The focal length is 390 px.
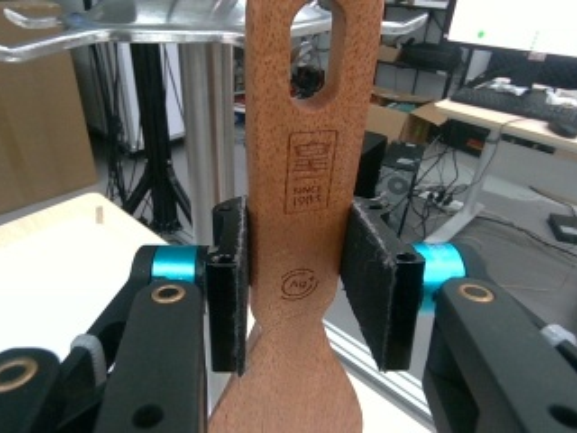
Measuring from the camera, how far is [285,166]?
0.279 ft

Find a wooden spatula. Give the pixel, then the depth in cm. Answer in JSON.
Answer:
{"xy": [305, 224], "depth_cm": 9.3}

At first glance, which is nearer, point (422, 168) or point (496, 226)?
point (496, 226)

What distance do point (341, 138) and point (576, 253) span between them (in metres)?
2.083

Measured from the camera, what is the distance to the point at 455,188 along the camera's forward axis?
2103 millimetres

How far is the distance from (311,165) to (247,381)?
0.064 m

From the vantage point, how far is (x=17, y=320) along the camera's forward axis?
48.6 centimetres

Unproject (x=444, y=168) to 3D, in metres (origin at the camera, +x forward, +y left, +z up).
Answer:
(2.384, -0.911, 0.281)

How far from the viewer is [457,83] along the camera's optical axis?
2599 millimetres

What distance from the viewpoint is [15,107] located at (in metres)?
1.597

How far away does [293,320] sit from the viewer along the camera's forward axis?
108 millimetres

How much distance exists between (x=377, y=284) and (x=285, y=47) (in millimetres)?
50

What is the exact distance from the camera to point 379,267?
80mm

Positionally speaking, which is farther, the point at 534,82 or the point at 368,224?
the point at 534,82

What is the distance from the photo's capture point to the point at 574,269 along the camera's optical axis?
168.6cm

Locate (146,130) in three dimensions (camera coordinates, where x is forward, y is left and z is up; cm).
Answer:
(142.5, 53.0, 32.0)

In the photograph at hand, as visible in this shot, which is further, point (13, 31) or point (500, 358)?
point (13, 31)

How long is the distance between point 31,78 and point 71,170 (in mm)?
472
